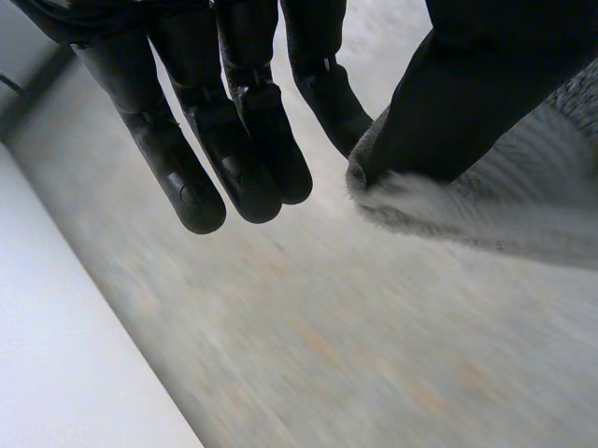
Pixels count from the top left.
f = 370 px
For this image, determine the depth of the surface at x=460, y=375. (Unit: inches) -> 17.4 in
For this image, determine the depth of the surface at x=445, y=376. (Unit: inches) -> 17.7 in
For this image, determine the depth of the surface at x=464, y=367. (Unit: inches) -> 17.5 in
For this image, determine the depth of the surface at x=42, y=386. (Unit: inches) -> 16.7 in
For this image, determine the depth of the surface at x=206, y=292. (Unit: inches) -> 25.1 in
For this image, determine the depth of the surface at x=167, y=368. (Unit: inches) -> 24.2 in
